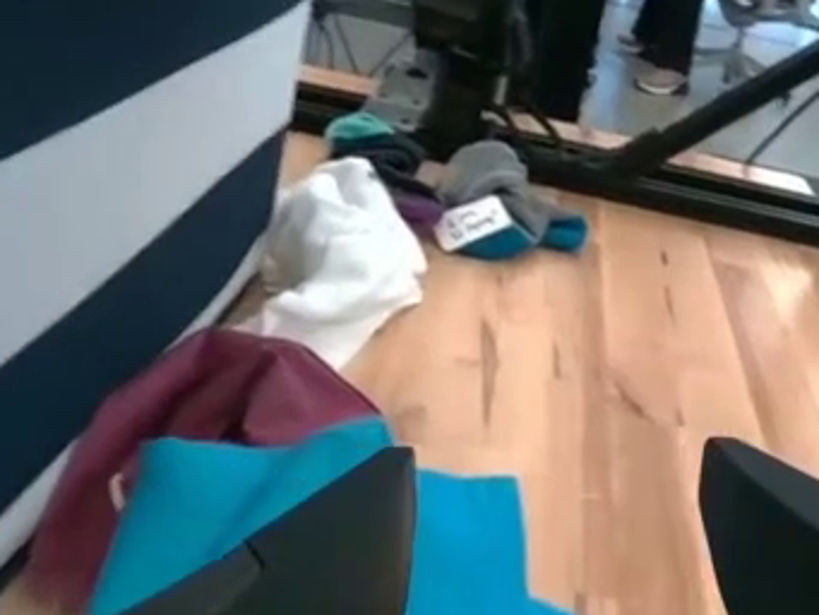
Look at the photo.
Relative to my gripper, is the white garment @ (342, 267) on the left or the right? Left, I think.
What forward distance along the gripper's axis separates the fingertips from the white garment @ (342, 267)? About 30.3 centimeters, forward only.
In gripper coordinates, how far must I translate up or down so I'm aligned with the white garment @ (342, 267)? It's 4.6 centimeters down.
